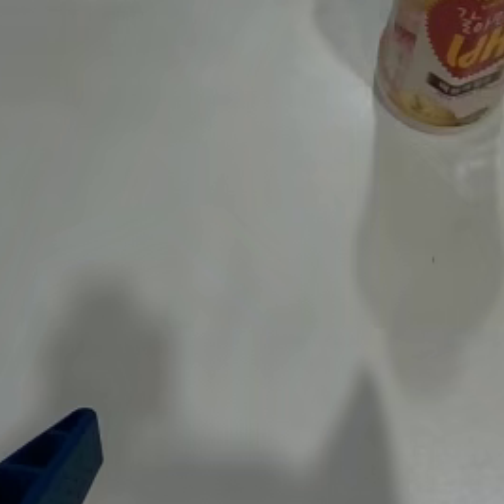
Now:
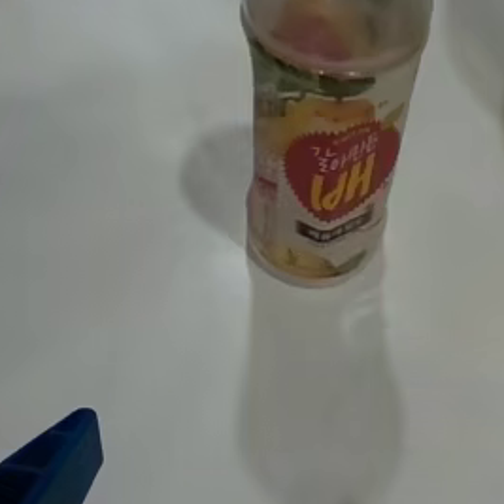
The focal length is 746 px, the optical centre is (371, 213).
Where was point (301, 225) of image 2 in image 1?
[432, 77]
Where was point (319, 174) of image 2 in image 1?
[461, 34]
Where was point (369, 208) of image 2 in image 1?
[499, 68]
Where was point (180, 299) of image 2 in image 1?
[308, 130]
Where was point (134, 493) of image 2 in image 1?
[260, 300]
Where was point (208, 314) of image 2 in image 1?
[333, 147]
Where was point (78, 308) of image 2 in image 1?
[215, 128]
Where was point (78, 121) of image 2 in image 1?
out of view
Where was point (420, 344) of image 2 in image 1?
out of view
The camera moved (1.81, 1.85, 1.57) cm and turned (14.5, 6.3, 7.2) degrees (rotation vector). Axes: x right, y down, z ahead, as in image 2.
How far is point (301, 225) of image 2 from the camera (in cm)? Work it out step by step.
In image 1: (432, 77)
Lens distortion: small
Without the rotation = (432, 77) rotated by (-14.5, -6.3, -7.2) degrees = (344, 266)
Shift in x = 344 - 301 = 43 px
Pixels from centre = 344 - 371 = -27 px
Depth = (focal length · move right - pixels from centre · move ahead) / shift = (746 · 1.81 - (-27) · 1.57) / 43 = (1350.26 - (-42.39)) / 43 = 1392.65 / 43 = 32.4 cm
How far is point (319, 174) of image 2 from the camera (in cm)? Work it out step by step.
In image 1: (461, 34)
Lens distortion: small
Without the rotation = (461, 34) rotated by (-14.5, -6.3, -7.2) degrees = (366, 222)
Shift in y = 222 - 174 = 48 px
Pixels from centre = 222 - 213 = 9 px
Depth = (focal length · move down - pixels from centre · move ahead) / shift = (746 · 1.85 - 9 · 1.57) / 48 = (1380.1 - 14.13) / 48 = 1365.97 / 48 = 28.5 cm
